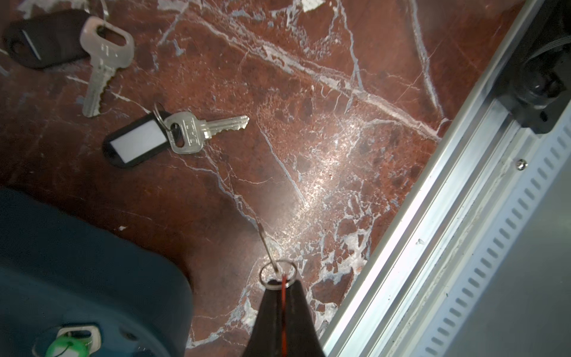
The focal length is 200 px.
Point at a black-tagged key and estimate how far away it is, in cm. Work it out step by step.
Position in the image: (139, 140)
Edges: (106, 158), (163, 128)
Size in the image = √((163 − 106)² + (158 − 128)²) = 64 px
True size ≈ 4.0 cm
Depth = focal length × true size / size in the image = 200 × 4.0 / 64 = 12.5 cm
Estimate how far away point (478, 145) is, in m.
0.181
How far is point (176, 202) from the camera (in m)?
0.140
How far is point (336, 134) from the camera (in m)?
0.155
